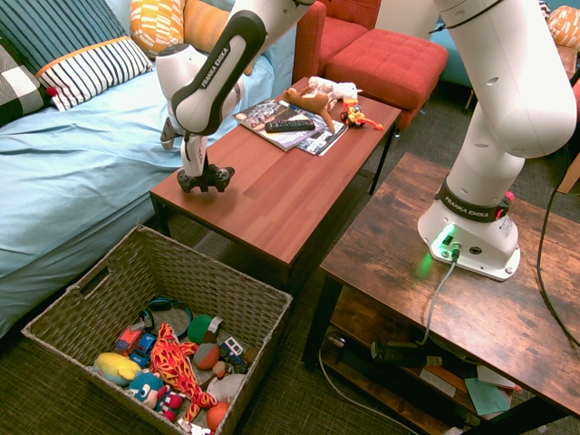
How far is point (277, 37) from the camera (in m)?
0.59
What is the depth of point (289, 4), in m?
0.55
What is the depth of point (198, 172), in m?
0.81
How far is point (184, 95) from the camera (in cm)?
64.0
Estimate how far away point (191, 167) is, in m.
0.79
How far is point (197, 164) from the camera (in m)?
0.79
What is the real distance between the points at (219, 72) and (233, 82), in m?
0.03
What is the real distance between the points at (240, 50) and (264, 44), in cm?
4.0
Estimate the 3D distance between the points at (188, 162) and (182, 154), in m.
0.02
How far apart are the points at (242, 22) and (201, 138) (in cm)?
35.1
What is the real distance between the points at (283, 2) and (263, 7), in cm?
3.2
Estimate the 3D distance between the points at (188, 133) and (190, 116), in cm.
13.1
